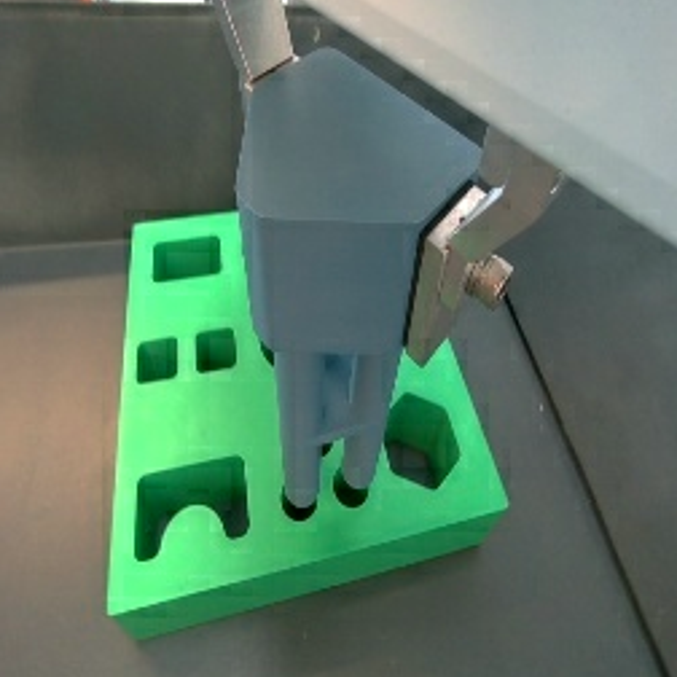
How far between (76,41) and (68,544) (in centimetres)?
28.7

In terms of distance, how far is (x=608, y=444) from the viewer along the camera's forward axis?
31.6 cm

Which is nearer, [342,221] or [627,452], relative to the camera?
[342,221]

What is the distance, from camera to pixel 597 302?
34.6cm

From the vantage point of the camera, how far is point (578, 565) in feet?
0.96

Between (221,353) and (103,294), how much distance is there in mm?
139

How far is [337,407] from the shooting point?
0.19 meters

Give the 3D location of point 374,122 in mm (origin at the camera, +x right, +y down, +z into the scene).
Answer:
(11, -48, 123)

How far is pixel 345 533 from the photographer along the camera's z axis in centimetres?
24.0

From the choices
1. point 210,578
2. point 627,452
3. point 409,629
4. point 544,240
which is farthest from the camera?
point 544,240

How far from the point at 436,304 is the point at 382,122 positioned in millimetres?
44

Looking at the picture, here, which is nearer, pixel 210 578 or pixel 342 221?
pixel 342 221

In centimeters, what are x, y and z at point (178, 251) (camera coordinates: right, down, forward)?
(-13.4, -5.5, 34.7)

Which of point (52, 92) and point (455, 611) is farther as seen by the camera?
point (52, 92)

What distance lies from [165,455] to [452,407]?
0.615 feet

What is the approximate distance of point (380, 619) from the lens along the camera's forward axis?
0.27m

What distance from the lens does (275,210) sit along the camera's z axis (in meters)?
0.10

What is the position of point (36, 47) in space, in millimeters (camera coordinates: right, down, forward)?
(-239, -173, 324)

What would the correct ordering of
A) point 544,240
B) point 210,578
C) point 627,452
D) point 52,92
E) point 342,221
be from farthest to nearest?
point 544,240 > point 52,92 > point 627,452 > point 210,578 > point 342,221

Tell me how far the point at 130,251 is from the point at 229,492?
226mm

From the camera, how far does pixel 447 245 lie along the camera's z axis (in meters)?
0.10

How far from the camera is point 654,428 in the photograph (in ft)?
0.98

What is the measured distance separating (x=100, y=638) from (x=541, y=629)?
10.82 inches
